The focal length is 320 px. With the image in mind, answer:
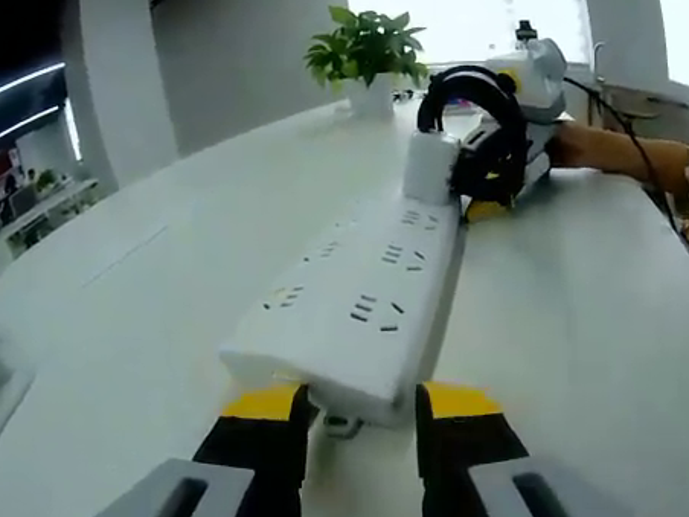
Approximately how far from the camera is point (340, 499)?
99mm

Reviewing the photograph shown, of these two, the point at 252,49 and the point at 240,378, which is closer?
the point at 240,378

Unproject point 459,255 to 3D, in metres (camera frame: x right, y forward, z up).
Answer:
(0.082, 0.221, 0.002)

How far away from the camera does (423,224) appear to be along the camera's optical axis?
21.5cm

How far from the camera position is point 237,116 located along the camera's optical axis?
265.0 cm

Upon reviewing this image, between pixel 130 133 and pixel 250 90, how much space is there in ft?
3.606

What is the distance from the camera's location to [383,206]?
23.8cm

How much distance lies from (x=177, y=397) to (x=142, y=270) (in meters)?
0.196

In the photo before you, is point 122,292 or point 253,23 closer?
point 122,292

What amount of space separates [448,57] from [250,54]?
5.297ft

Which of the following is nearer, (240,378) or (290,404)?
(290,404)

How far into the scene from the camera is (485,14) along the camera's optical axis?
151.4 centimetres

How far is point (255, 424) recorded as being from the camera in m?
0.083

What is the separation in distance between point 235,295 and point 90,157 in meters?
2.860

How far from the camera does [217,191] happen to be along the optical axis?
0.482 m

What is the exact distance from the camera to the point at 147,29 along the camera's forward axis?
5.885 feet

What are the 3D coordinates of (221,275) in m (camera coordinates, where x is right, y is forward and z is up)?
(-0.103, 0.257, -0.015)
